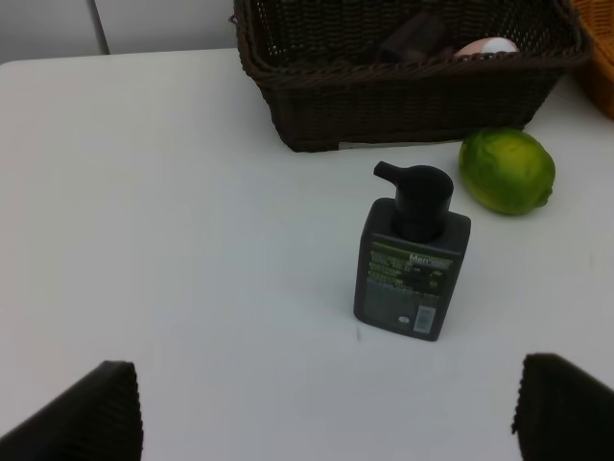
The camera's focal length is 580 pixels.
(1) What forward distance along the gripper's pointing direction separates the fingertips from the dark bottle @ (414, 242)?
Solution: approximately 8.4 in
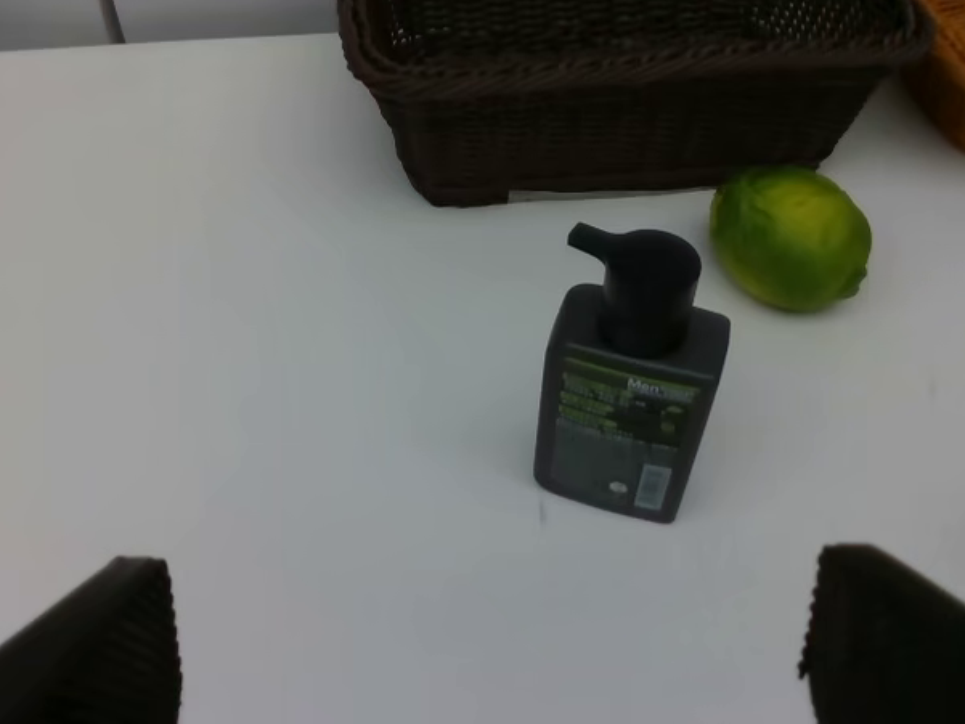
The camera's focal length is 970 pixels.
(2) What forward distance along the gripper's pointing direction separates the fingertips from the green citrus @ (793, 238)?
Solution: approximately 13.4 in
